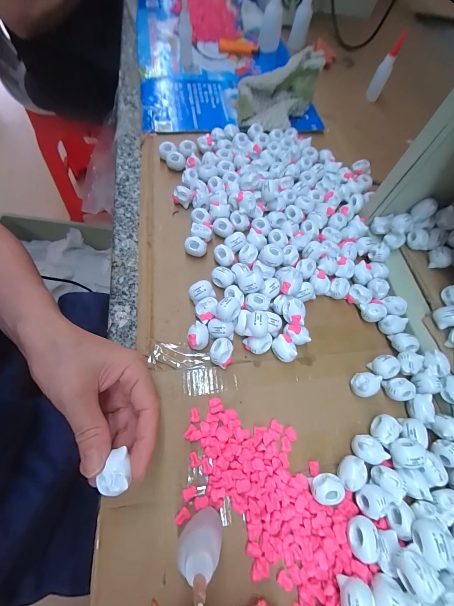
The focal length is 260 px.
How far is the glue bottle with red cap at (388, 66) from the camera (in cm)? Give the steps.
Endpoints: (403, 31), (368, 101)
Real size: about 14.2 cm
Size in pixels = sqrt((403 - 368)^2 + (101 - 31)^2) = 78 px
Depth = focal length * real size / size in pixels = 260 * 14.2 / 78 = 47.3 cm
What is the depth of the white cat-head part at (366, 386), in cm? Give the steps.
Endpoints: (349, 384), (381, 384)
Real size: about 3.0 cm
Size in pixels = 381 - 349 = 32 px
Depth = focal length * real size / size in pixels = 260 * 3.0 / 32 = 24.4 cm
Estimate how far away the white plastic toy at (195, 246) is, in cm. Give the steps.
Endpoints: (184, 246), (207, 246)
Real size: about 2.7 cm
Size in pixels = 207 - 184 = 23 px
Depth = focal length * real size / size in pixels = 260 * 2.7 / 23 = 30.5 cm
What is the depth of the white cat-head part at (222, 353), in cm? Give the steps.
Endpoints: (222, 337), (222, 368)
Real size: about 3.0 cm
Size in pixels = 368 - 337 = 31 px
Depth = focal length * real size / size in pixels = 260 * 3.0 / 31 = 25.2 cm
